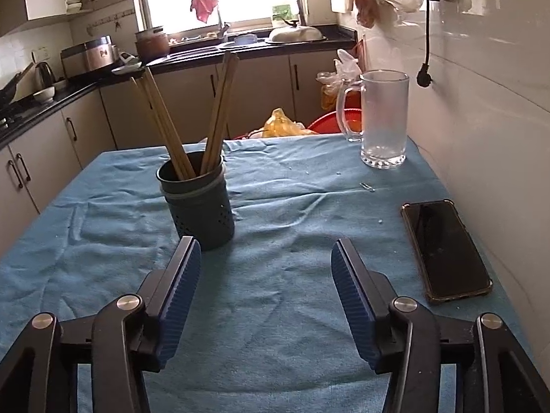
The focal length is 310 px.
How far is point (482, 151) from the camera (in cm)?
45.1
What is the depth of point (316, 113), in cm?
156.8
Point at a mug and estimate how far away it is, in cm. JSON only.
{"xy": [384, 88], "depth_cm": 43.1}
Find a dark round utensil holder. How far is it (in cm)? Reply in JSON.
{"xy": [199, 205], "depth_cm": 33.8}
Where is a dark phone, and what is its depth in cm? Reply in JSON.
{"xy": [448, 257], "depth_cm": 28.8}
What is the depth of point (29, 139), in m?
1.03
